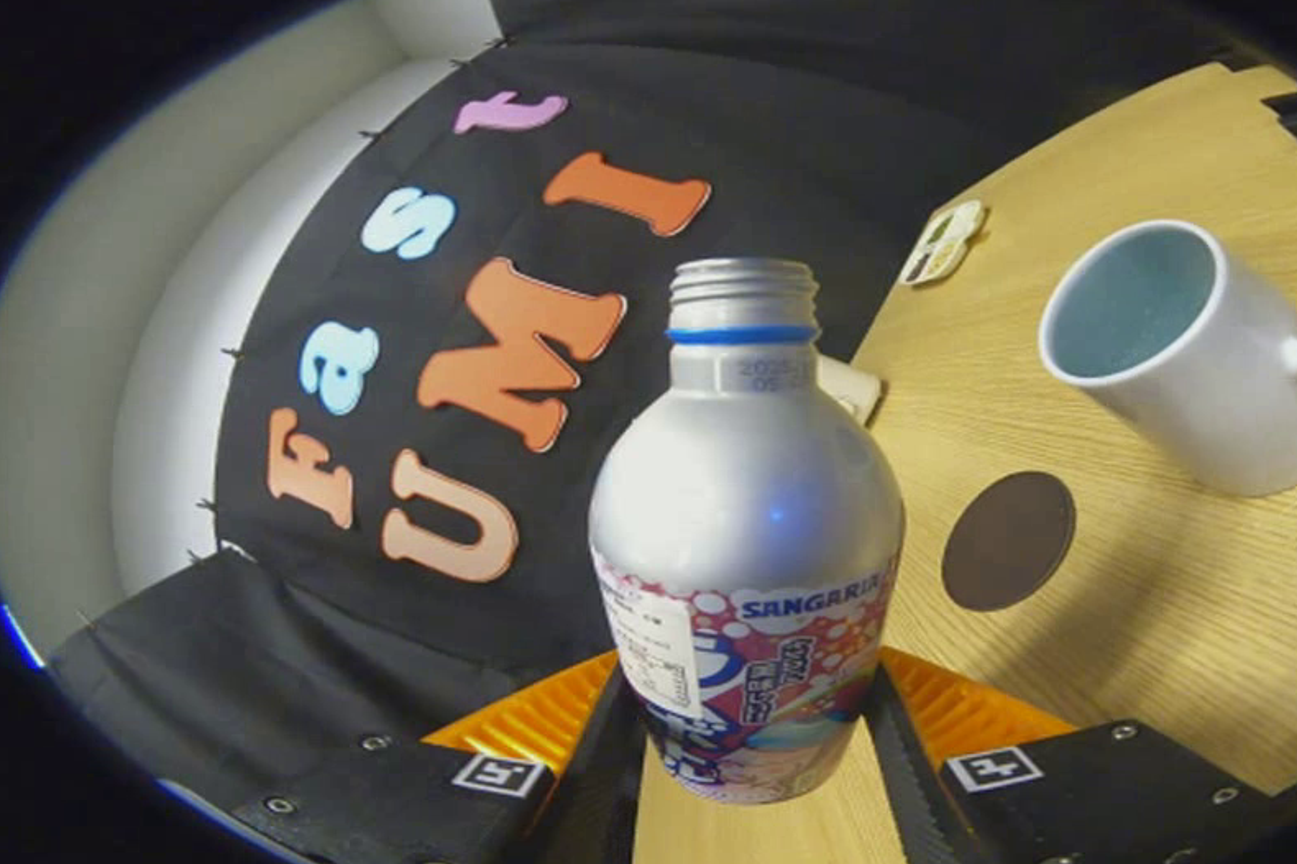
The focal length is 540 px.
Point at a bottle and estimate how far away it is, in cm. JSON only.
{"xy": [751, 516], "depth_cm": 8.5}
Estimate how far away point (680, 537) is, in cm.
8.7
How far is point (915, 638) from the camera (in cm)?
23.6
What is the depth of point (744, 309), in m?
0.088
